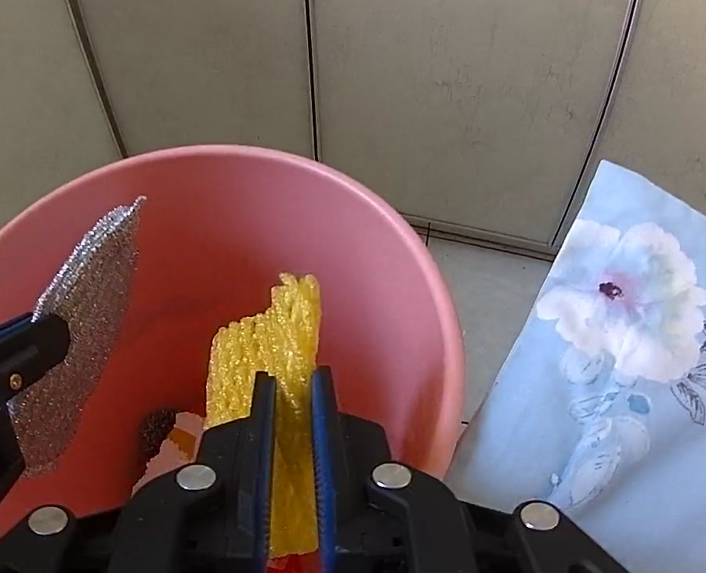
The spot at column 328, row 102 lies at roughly 639 mm from the camera.
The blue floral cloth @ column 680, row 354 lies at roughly 162 mm from the camera.
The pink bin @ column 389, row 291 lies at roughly 200 mm from the camera.
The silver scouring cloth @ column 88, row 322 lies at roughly 169 mm from the camera.
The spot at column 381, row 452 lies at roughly 93 mm from the camera.
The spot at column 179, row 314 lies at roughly 299 mm from the camera.
